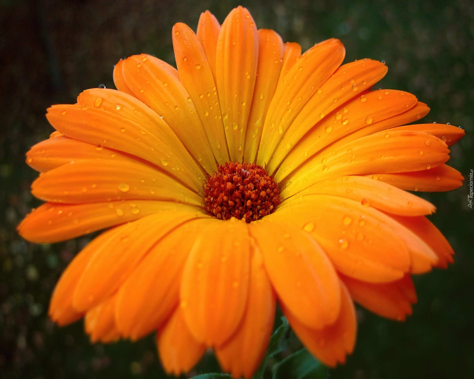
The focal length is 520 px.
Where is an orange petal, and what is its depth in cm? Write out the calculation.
Pixel: (87, 218)
Endpoints: (17, 228), (196, 207)
Size in pixels = sqrt((196 - 17)^2 + (228 - 207)^2) = 180 px
Actual size ≈ 2.6 cm
Distance = focal length * actual size / size in pixels = 520 * 2.6 / 180 = 7.5 cm
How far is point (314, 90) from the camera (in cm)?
9.7
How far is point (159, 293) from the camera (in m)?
0.068
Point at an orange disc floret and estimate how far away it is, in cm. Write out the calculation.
Pixel: (240, 192)
Endpoints: (204, 191), (279, 192)
Size in pixels = sqrt((279 - 204)^2 + (192 - 191)^2) = 75 px
Actual size ≈ 1.5 cm
Distance = focal length * actual size / size in pixels = 520 * 1.5 / 75 = 10.4 cm
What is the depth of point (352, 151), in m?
0.088
